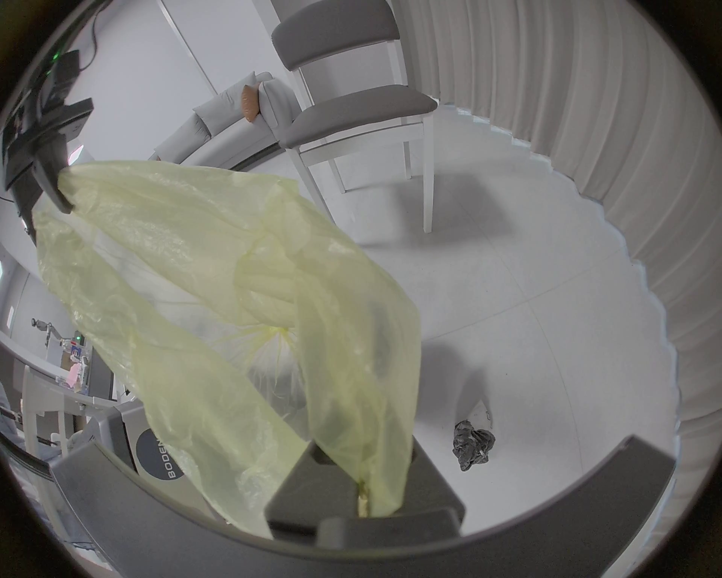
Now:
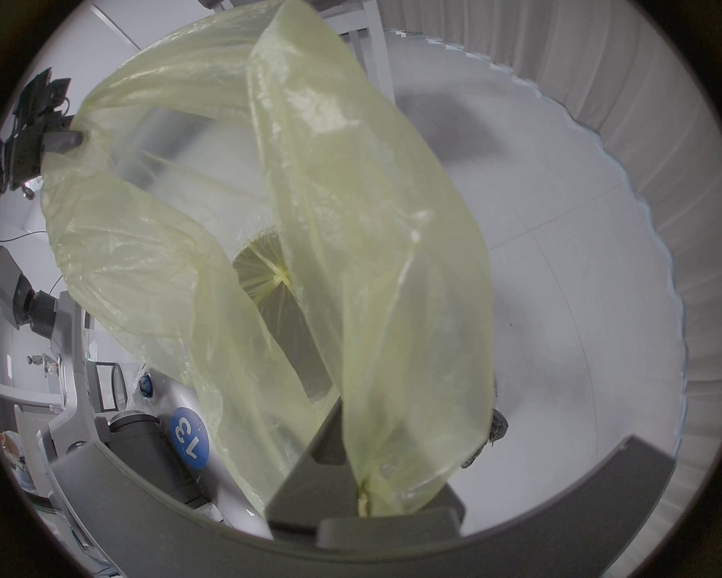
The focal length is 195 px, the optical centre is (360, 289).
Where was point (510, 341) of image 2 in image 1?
[504, 387]
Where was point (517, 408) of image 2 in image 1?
[509, 441]
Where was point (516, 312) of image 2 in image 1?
[510, 364]
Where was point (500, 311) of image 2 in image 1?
[498, 363]
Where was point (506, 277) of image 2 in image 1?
[504, 337]
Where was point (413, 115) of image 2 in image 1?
[442, 195]
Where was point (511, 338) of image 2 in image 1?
[506, 385]
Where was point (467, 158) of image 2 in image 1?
[483, 238]
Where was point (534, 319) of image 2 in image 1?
[525, 371]
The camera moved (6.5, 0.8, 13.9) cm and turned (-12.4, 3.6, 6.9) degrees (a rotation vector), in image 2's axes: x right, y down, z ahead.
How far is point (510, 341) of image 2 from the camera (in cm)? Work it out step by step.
Same point in image 1: (504, 387)
Lens distortion: too large to triangulate
Depth by eye ≈ 34.2 cm
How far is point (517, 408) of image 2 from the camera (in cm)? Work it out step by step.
Same point in image 1: (509, 441)
Lens distortion: too large to triangulate
Depth by eye ≈ 30.6 cm
